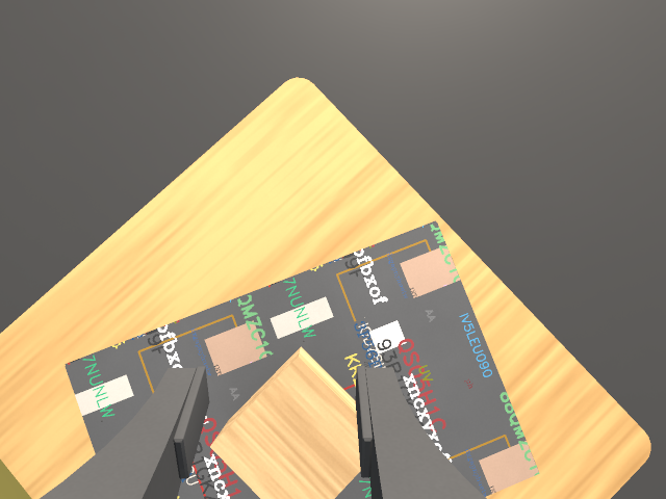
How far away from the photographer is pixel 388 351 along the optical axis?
0.856 feet

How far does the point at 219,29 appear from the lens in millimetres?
283

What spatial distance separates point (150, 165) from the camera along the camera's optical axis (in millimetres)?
275

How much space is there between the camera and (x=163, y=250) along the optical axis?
0.271 m

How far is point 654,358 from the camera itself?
27.6 cm

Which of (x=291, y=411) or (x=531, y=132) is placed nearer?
(x=291, y=411)

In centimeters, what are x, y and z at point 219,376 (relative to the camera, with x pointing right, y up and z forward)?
(-5.3, -5.9, 25.7)

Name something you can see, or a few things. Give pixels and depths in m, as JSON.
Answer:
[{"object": "block", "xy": [293, 435], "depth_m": 0.210}, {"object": "book", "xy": [341, 331], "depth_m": 0.261}]

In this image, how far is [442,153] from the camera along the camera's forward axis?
28.1 centimetres

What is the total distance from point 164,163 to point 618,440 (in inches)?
10.25

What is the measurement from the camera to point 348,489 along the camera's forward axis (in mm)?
255

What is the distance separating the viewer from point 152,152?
10.86 inches

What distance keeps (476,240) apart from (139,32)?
19.9cm

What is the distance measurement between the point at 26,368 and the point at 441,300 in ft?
0.654

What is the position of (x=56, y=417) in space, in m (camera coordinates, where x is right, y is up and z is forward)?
(-0.130, -0.079, 0.262)

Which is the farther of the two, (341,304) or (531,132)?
(531,132)

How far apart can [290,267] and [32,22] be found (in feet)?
0.588
